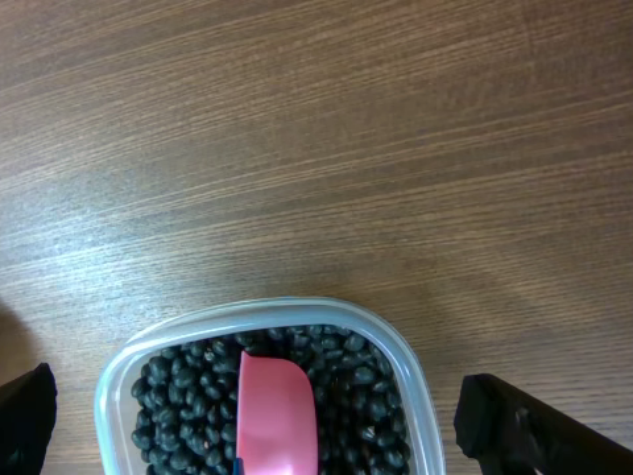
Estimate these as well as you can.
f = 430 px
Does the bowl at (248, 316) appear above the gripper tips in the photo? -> Yes.
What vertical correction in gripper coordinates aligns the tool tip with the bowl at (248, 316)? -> Shift 1.7 inches down.
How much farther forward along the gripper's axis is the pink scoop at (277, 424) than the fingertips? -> Close to 2.5 inches.
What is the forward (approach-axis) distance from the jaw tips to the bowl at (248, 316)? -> Estimated 3.5 inches.
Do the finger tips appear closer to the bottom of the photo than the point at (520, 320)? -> Yes.
